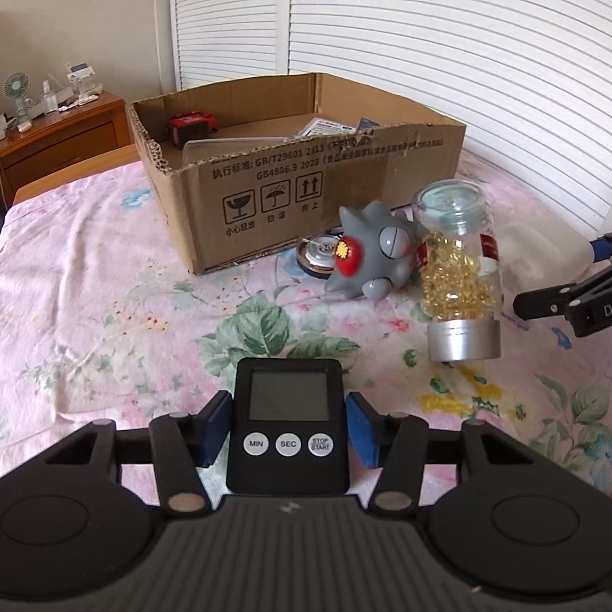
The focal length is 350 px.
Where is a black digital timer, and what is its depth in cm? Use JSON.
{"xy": [289, 436], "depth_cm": 12.8}
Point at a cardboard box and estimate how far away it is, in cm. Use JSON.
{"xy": [237, 207], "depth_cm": 19.7}
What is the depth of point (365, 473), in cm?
14.0
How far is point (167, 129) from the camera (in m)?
0.337
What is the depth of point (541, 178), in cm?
41.1
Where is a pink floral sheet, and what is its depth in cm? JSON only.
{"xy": [96, 324], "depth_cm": 19.5}
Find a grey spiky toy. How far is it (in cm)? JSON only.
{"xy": [376, 251], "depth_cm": 17.7}
